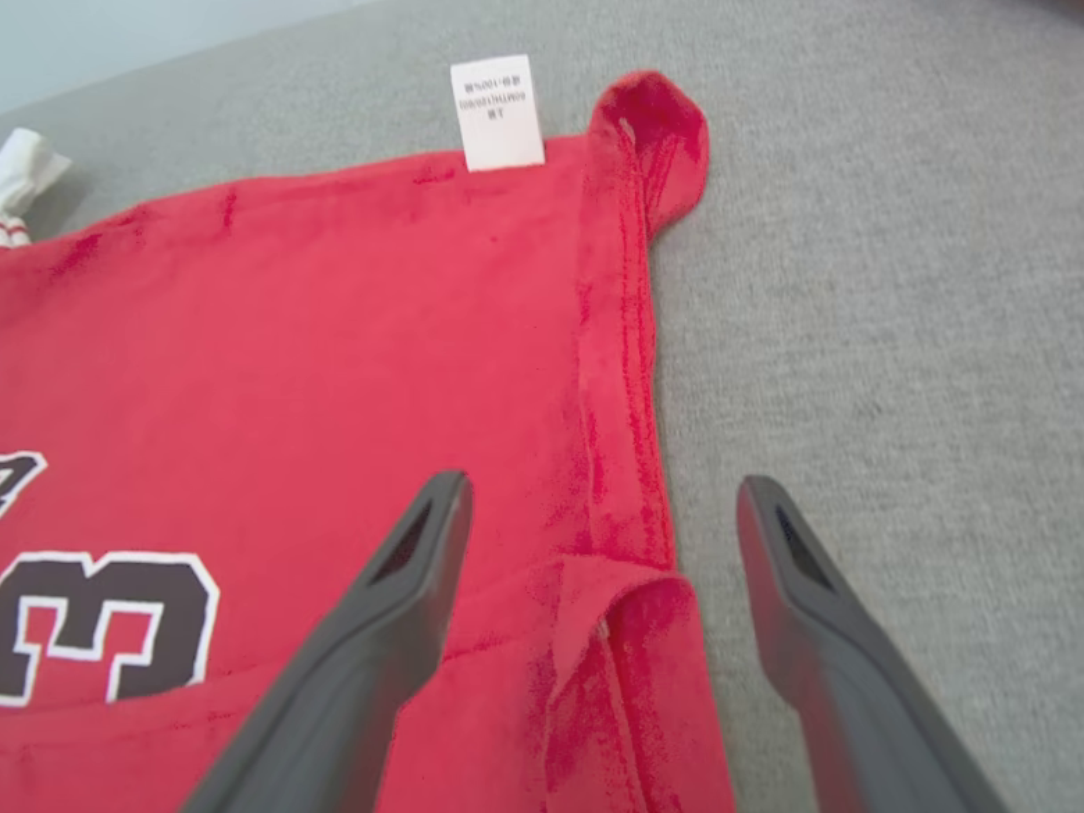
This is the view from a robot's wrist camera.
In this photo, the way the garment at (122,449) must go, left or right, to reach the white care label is right.
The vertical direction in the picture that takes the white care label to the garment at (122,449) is down.
